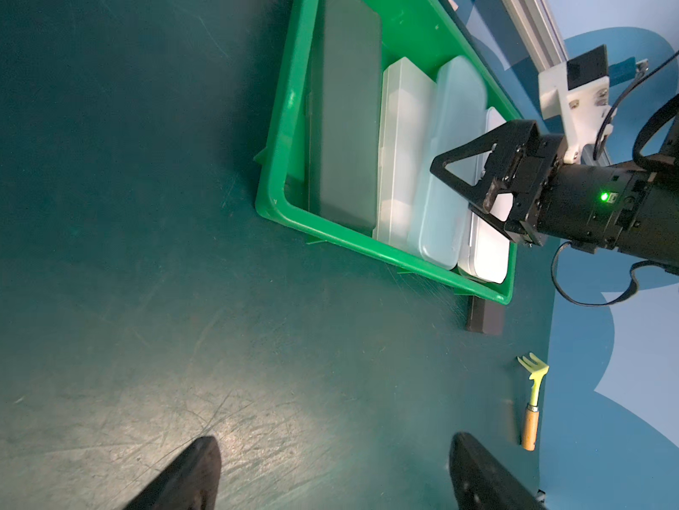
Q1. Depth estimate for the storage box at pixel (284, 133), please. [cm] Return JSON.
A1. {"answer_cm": 18.1}

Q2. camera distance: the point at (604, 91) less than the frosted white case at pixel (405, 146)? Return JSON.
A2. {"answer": true}

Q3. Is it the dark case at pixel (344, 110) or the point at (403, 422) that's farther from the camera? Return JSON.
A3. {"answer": "point at (403, 422)"}

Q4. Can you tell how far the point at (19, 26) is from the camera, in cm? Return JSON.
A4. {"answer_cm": 15.3}

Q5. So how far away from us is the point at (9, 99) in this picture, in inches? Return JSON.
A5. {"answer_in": 5.9}

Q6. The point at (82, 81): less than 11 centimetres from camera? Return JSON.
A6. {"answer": false}

